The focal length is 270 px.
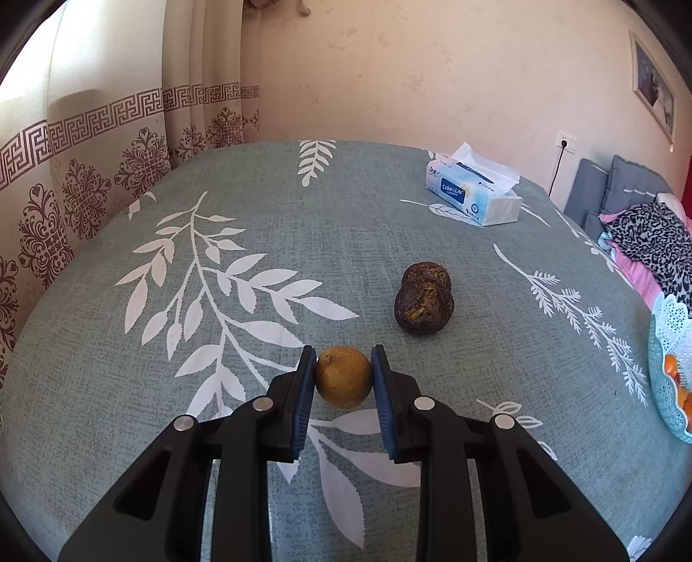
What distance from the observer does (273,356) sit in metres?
0.158

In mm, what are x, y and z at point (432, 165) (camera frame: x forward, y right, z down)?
(351, 132, -178)

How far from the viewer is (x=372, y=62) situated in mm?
764

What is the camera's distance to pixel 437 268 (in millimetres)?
200

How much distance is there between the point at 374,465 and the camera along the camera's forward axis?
4.46 inches

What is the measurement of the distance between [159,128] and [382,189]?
42.0 centimetres

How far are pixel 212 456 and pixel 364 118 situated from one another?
1.135 metres

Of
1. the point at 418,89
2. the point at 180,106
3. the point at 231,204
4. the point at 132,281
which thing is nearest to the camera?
the point at 132,281

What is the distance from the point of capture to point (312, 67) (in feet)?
2.530

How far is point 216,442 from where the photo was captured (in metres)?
0.060

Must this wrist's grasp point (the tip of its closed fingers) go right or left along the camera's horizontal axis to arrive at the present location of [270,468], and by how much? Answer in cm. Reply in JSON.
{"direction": "left", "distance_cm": 3.6}

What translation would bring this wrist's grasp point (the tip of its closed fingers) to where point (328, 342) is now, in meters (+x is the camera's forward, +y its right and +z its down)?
(0.038, -0.009, 0.002)

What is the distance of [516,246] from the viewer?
276 millimetres

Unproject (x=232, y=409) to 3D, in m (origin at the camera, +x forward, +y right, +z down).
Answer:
(0.129, -0.062, 0.070)

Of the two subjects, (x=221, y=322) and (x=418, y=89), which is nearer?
(x=221, y=322)

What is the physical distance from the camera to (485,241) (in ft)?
0.898

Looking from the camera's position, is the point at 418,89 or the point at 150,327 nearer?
the point at 150,327

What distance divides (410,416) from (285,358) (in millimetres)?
103

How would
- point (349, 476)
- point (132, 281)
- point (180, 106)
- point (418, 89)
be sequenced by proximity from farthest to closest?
point (418, 89), point (180, 106), point (132, 281), point (349, 476)

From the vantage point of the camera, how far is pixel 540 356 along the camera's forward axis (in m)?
0.166

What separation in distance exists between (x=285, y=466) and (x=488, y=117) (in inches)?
52.58

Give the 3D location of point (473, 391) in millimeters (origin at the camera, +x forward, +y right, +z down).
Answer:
(147, 84, 68)

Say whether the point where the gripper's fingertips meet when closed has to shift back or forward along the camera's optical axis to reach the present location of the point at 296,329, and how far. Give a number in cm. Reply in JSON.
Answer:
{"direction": "forward", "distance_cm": 4.5}

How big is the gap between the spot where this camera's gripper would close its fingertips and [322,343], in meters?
0.040

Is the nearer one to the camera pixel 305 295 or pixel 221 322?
pixel 221 322

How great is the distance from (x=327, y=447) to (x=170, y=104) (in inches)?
23.42
